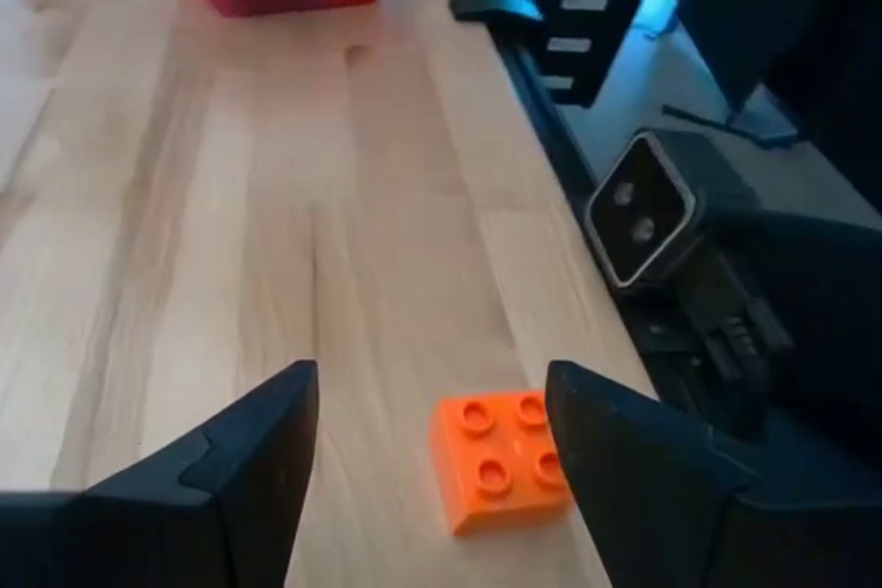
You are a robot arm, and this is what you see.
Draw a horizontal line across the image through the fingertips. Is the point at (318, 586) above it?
No.
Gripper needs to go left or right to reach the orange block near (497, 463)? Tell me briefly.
Right, as far as I can tell.
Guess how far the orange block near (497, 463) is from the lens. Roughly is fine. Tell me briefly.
I'd estimate 5 inches.
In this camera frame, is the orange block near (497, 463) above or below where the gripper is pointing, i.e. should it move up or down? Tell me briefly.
Move the hand down.
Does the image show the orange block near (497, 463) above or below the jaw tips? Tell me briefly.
In the image, the orange block near (497, 463) is below the jaw tips.
